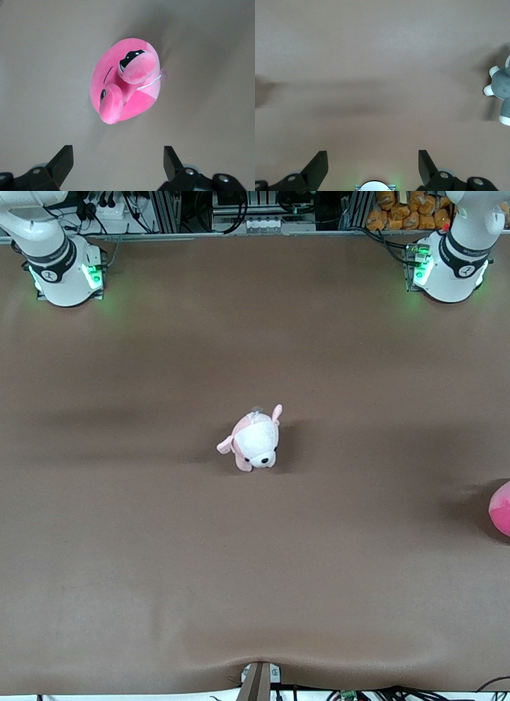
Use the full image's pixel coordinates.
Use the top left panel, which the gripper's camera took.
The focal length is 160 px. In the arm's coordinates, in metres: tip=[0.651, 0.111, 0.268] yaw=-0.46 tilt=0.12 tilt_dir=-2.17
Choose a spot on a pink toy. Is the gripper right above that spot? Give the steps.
Pink toy: pixel (125, 81)
Where the gripper would land: (126, 100)
Gap right in the picture ≈ 0.005 m
Gap up in the picture ≈ 0.071 m
Picture right, in the arm's axes = (cos(yaw), sin(yaw)) = (cos(-0.46), sin(-0.46)) = (0.896, -0.444)
Picture up, in the arm's axes = (-sin(yaw), cos(yaw)) = (0.444, 0.896)
Move = gap right · picture right + gap up · picture up = 0.005 · (0.896, -0.444) + 0.071 · (0.444, 0.896) = (0.036, 0.061) m
Target = tip + move = (0.651, 0.111) + (0.036, 0.061) = (0.687, 0.172) m
Distance to move = √(0.036² + 0.061²) = 0.071 m
Lined up (within 0.02 m)? 0.071 ≥ 0.02, so no
